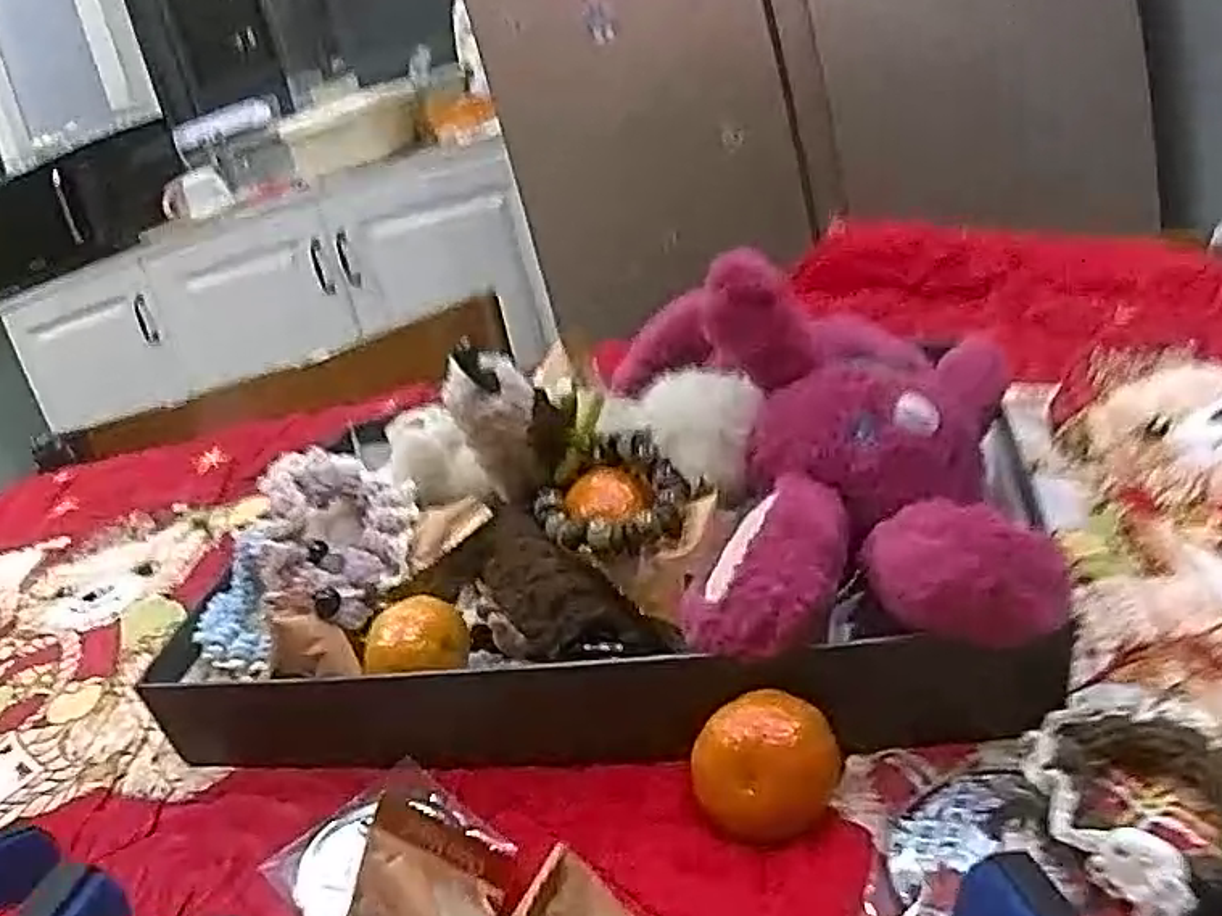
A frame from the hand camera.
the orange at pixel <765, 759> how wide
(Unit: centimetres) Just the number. 3.9
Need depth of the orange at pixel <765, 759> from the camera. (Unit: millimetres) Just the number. 244
